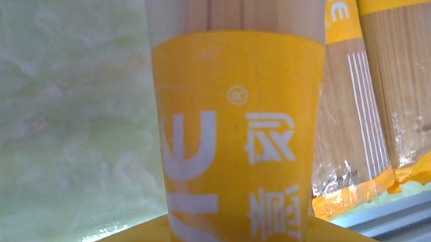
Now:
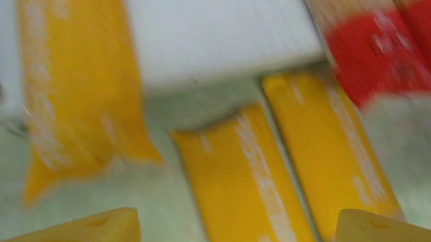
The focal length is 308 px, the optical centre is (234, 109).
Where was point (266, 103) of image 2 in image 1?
out of view
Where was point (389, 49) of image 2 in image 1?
out of view
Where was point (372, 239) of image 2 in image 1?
on the gripper
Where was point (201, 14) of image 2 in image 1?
out of view
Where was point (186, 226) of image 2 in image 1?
out of view
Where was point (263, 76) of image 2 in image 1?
out of view
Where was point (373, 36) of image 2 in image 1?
out of view
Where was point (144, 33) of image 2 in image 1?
out of view
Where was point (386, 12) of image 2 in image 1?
out of view
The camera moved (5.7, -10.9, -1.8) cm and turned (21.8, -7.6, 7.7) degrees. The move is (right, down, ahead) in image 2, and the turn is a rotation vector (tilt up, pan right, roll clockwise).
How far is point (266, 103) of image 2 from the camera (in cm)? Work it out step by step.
In image 1: out of view, so can't triangulate
Depth ~ 31.6 cm
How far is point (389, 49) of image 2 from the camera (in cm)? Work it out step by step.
In image 1: out of view, so can't triangulate
Depth ~ 24.0 cm
